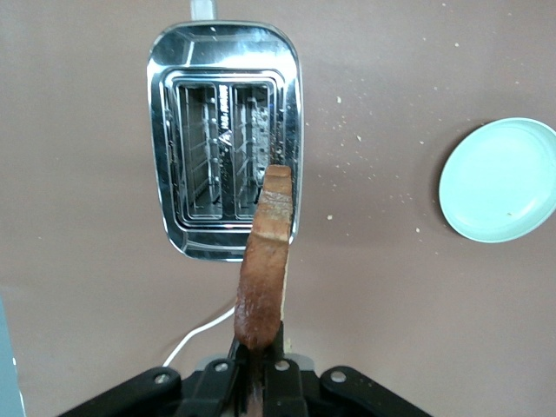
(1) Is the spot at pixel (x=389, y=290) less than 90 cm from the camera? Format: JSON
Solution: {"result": true}
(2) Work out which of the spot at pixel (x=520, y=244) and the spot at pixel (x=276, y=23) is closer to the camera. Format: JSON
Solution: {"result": "spot at pixel (x=276, y=23)"}
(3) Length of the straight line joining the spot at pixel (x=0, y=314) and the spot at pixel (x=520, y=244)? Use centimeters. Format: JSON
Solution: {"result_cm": 94.3}
